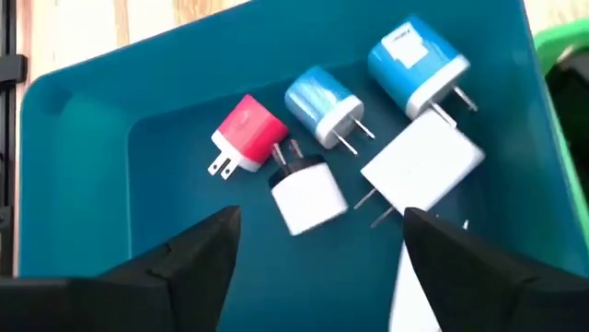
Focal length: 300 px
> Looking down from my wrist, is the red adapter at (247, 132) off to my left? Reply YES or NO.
YES
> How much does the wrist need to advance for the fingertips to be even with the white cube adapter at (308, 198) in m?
approx. 0.04m
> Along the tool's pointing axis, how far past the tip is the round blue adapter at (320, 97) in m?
approx. 0.06m
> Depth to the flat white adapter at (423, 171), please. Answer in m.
approx. 0.14m
